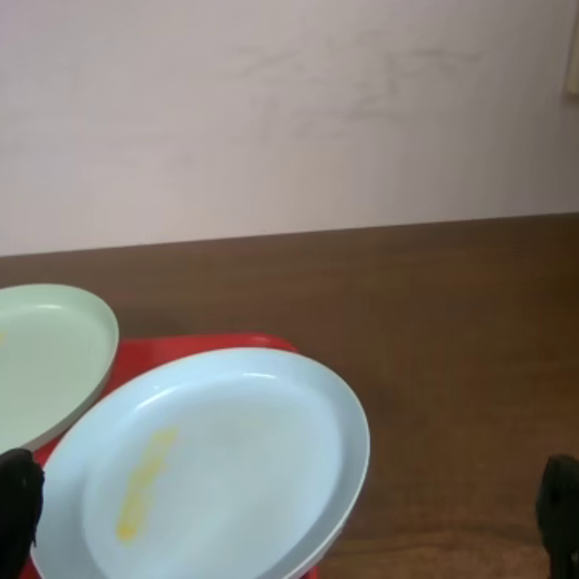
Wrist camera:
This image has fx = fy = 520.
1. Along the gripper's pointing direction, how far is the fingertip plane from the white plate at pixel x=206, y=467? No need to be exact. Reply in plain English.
The forward distance from the fingertips along the approach axis to the white plate at pixel x=206, y=467 is 16cm.
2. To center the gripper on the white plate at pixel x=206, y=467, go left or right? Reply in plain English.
In this image, the white plate at pixel x=206, y=467 sits on the gripper's left.
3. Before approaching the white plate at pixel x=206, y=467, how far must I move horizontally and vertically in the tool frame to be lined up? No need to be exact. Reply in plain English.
In the end effector's frame, pointing the fingers straight at the white plate at pixel x=206, y=467 calls for a shift of 5cm to the left and 15cm down.
